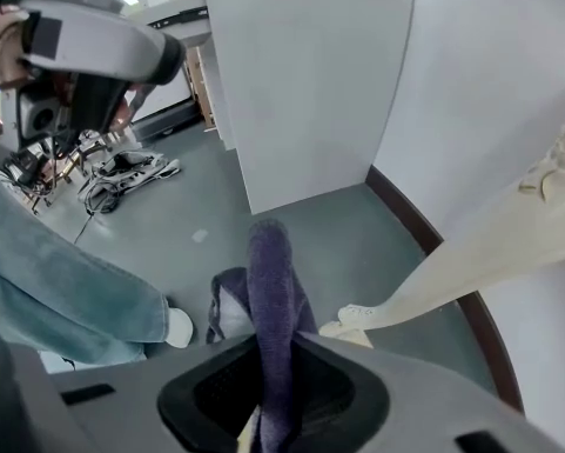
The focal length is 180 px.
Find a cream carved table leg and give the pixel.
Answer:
(485, 248)

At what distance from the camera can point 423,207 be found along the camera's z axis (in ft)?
1.929

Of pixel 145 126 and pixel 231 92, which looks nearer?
pixel 231 92

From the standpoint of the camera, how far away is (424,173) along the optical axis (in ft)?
1.786

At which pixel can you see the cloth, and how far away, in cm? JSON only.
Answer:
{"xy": [271, 292], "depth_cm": 9.2}

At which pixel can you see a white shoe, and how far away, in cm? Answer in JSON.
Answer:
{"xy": [176, 327], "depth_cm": 44.6}

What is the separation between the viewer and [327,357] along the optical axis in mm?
67

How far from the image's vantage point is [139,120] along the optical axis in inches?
46.77

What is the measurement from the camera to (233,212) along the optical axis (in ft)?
2.493

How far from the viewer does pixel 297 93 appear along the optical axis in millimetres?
446

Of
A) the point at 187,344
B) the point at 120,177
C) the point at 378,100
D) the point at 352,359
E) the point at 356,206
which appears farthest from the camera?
the point at 120,177

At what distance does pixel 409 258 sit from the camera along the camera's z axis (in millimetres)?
598

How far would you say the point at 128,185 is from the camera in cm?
87.0

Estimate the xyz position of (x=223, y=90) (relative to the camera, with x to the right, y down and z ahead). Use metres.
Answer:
(-0.142, -0.344, 0.376)

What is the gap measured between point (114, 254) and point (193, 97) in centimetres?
155.9

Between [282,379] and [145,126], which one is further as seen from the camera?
[145,126]

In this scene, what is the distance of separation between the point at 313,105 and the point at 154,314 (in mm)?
804

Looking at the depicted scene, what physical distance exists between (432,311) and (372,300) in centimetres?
24.3

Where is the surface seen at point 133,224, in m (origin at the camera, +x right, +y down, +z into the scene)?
(-0.775, -0.030, 0.753)

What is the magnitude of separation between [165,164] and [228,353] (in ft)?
4.206
